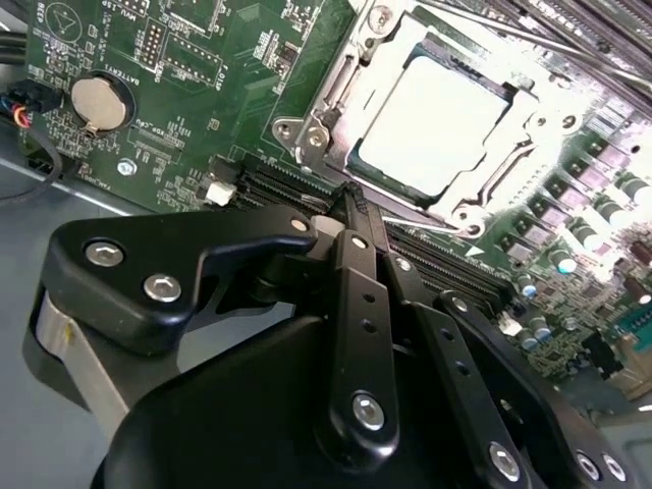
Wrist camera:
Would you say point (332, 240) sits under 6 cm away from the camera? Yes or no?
no

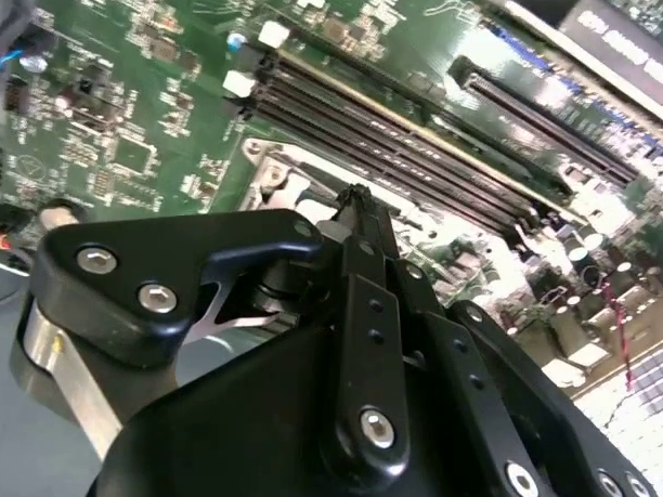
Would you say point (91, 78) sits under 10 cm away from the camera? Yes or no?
no

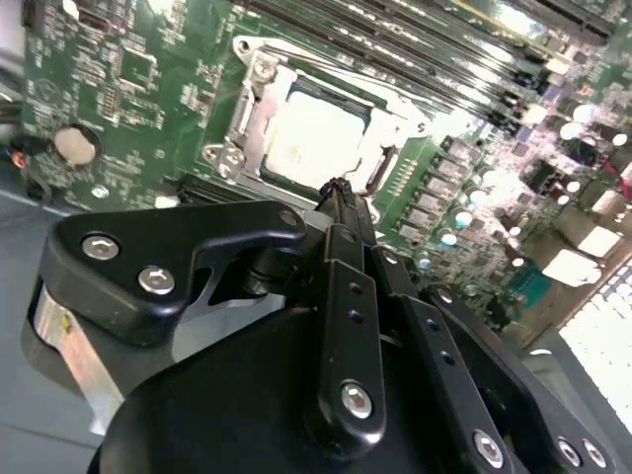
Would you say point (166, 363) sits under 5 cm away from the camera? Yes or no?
no

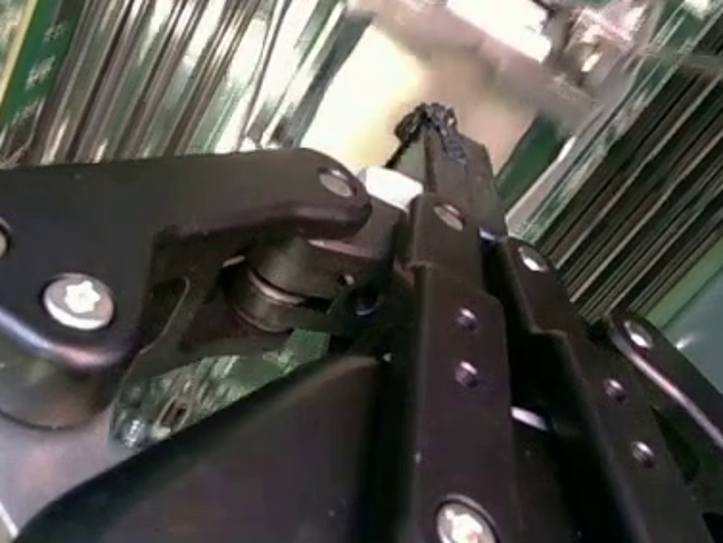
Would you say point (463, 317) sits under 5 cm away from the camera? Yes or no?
no

